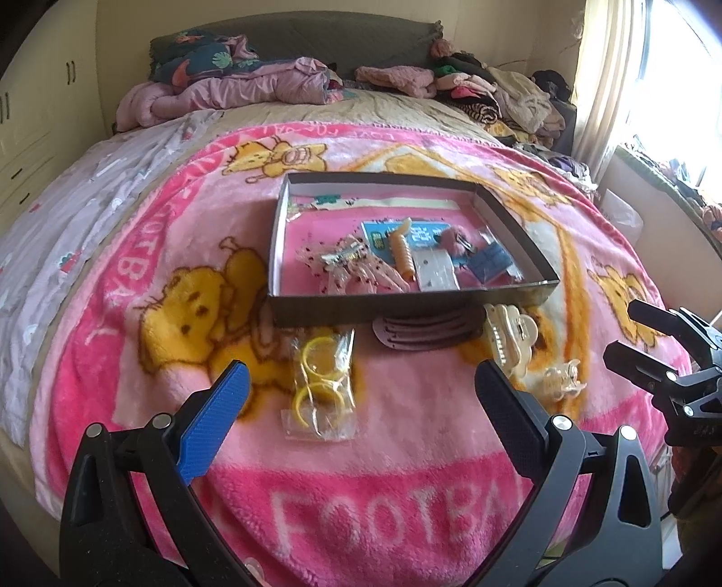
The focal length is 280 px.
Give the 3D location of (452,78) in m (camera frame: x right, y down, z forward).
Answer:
(0.552, -1.254, 1.255)

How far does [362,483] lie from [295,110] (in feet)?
3.694

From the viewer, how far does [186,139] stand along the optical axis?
643 millimetres

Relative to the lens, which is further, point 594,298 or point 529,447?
point 594,298

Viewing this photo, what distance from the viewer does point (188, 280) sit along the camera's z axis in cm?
25.7

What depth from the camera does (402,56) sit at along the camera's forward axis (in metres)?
1.426

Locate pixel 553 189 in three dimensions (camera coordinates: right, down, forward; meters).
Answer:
(0.502, -0.257, 0.565)

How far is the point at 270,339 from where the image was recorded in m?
0.220

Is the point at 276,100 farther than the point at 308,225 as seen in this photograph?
Yes

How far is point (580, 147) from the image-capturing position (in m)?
1.232

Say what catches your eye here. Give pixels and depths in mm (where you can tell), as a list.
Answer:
- spiral orange hair tie (403, 252)
- shallow dark box (406, 307): 231 mm
- pink cartoon blanket (406, 433): 183 mm

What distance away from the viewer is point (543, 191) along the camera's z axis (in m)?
0.541

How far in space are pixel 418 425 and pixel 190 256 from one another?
295mm

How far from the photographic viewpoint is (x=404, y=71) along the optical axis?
1.300 metres

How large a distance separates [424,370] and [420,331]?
35mm

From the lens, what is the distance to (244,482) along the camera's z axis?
139 millimetres

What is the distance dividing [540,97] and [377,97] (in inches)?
45.55

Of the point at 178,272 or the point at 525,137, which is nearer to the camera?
the point at 178,272
